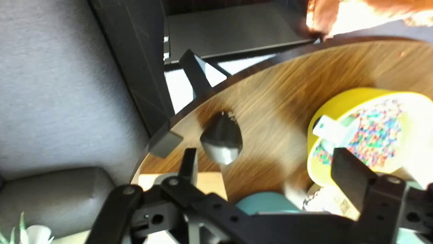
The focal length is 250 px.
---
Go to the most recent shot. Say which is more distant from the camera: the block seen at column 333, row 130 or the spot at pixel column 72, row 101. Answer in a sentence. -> The spot at pixel column 72, row 101 is the more distant one.
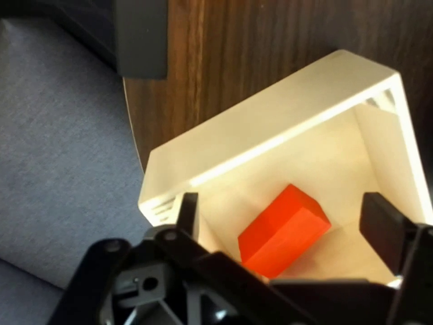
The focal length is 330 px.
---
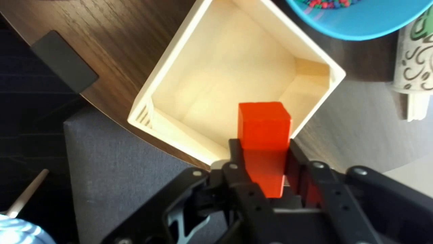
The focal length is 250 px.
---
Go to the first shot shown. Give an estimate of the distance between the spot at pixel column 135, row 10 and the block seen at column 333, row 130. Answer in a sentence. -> I'd say 1004 mm.
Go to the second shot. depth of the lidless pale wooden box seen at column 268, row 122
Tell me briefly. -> 163 mm from the camera.
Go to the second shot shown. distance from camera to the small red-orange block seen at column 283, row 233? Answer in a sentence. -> I'd estimate 212 mm.
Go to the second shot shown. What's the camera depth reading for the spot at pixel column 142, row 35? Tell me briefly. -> About 180 mm from the camera.
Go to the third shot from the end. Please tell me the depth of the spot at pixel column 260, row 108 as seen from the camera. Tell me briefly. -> Looks like 346 mm.
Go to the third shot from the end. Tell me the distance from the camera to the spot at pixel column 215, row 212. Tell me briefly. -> Roughly 87 mm from the viewpoint.
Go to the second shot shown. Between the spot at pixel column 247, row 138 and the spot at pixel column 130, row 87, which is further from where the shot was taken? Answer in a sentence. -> The spot at pixel column 130, row 87 is the farther one.
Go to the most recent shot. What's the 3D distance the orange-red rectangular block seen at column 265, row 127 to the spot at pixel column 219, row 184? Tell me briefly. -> Somewhere around 44 mm.
